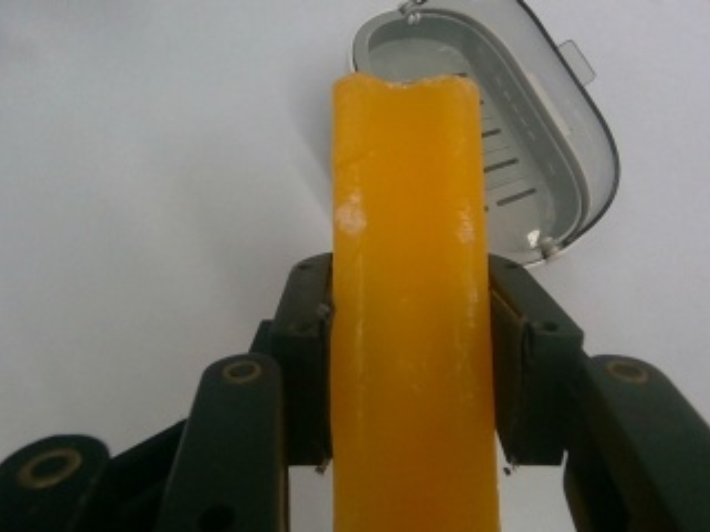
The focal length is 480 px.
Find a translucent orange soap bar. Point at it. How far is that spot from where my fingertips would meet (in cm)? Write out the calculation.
Where the fingertips would meet: at (401, 293), depth ≈ 11.2 cm
Translucent orange soap bar: at (411, 344), depth ≈ 8.4 cm
Ahead = object depth - fingertip depth = 8.4 - 11.2 = -2.8 cm
Right of the fingertips ≈ 0.0 cm
Down from the fingertips ≈ 0.7 cm
Straight-line distance = √(ahead² + right² + down²) = √((-2.8)² + 0.0² + 0.7²) = 2.9 cm
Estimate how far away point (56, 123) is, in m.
0.234
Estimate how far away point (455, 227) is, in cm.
8.7
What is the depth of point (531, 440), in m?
0.079
